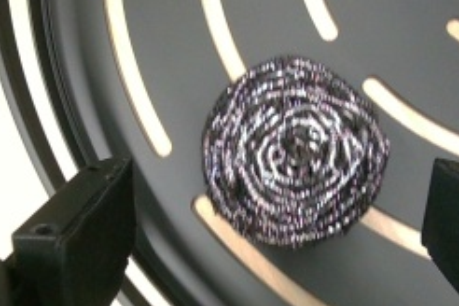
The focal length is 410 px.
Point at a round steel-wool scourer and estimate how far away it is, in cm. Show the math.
Pixel: (295, 152)
Endpoints: (223, 91), (359, 217)
Size in pixels = √((359 - 223)² + (217 - 91)²) = 185 px
True size ≈ 5.6 cm
Depth = focal length · true size / size in pixels = 410 · 5.6 / 185 = 12.4 cm
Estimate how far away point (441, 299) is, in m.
0.15
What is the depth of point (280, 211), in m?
0.12
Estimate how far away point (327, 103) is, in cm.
12.0
